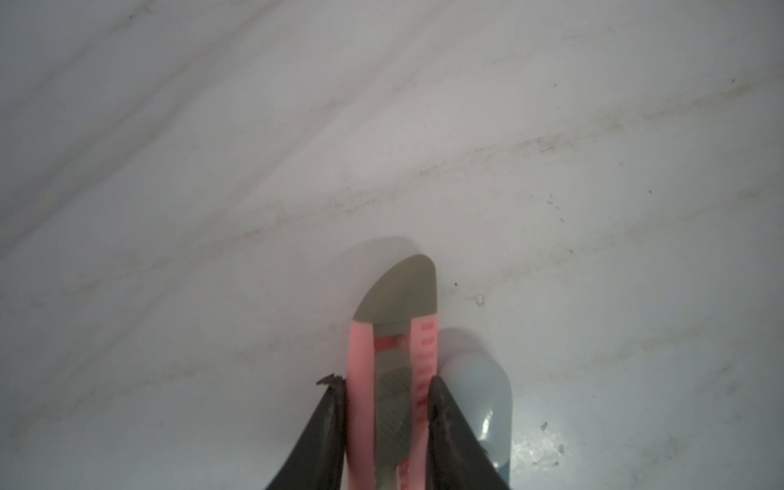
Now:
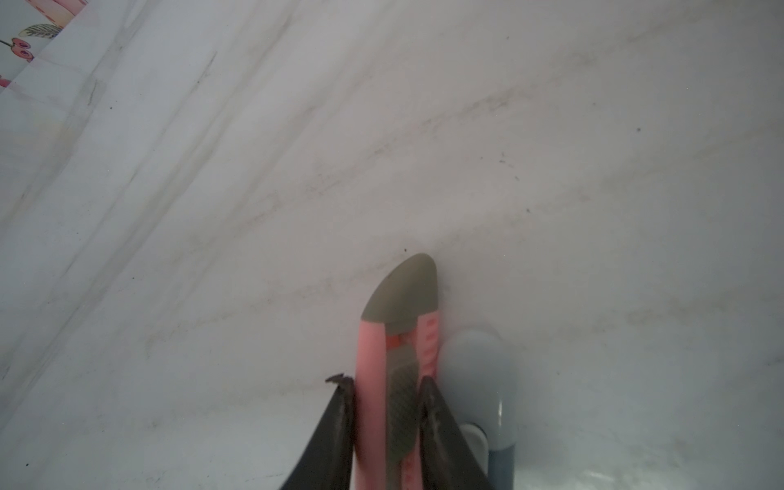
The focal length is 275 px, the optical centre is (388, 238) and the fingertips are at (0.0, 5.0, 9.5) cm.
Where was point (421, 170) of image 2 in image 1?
[472, 199]
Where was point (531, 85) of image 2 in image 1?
[575, 136]
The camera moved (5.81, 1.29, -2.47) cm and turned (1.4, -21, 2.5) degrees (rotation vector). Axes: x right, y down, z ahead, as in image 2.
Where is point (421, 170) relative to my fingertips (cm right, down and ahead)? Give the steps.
Same point in image 1: (472, 199)
Lens distortion: small
Without the rotation = (472, 199) rotated by (-1.4, 21, -2.5) degrees = (600, 192)
Disparity in x = 600 - 421 = 179 px
Pixels from centre = 600 - 388 = 212 px
Depth = (focal length * move right - pixels from centre * move ahead) / disparity = (275 * 5.81 - 212 * (-2.47)) / 179 = (1597.75 - (-523.64)) / 179 = 2121.39 / 179 = 11.9 cm
Right of the camera = (x - centre x) * depth / focal length = (421 - 388) * 11.9 / 275 = 1.4 cm
Down from the camera = (y - centre y) * depth / focal length = (170 - 238) * 11.9 / 275 = -2.9 cm
Offset = (right, down, depth) - fingertips = (1.4, -2.9, 11.9) - (0.0, 5.0, 9.5) = (1.4, -7.9, 2.4) cm
Would closing now pinch that exact spot? no
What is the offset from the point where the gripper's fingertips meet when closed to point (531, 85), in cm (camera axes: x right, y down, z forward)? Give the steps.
Same point in image 1: (575, 136)
Lens distortion: small
Without the rotation = (575, 136) rotated by (-1.4, 21, -2.5) degrees = (771, 87)
Disparity in x = 771 - 531 = 240 px
Pixels from centre = 771 - 388 = 383 px
Depth = (focal length * move right - pixels from centre * move ahead) / disparity = (275 * 5.81 - 383 * (-2.47)) / 240 = (1597.75 - (-946.01)) / 240 = 2543.76 / 240 = 10.6 cm
Right of the camera ≈ 5.5 cm
Down from the camera ≈ -5.5 cm
Offset = (right, down, depth) - fingertips = (5.5, -5.5, 10.6) - (0.0, 5.0, 9.5) = (5.5, -10.5, 1.1) cm
Would closing now pinch that exact spot? no
